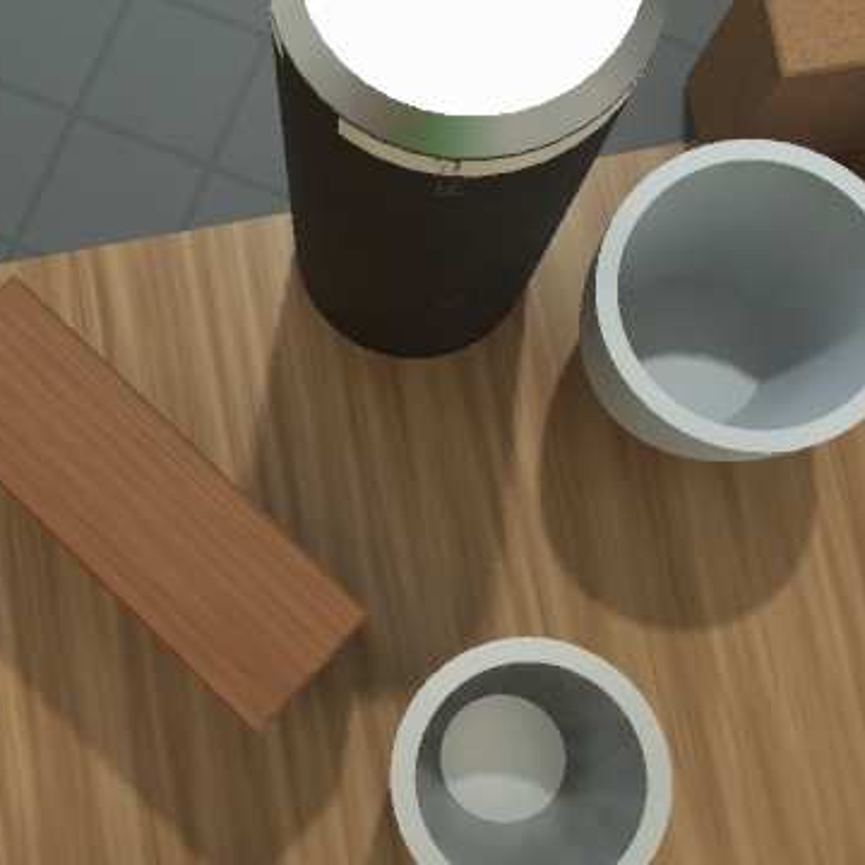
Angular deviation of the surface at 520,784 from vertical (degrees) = 90
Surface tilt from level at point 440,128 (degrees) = 45
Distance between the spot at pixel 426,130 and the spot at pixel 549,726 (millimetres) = 156
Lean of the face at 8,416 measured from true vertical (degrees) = 90
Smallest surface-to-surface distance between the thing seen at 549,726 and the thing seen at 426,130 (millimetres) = 62
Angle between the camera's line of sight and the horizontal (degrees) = 80
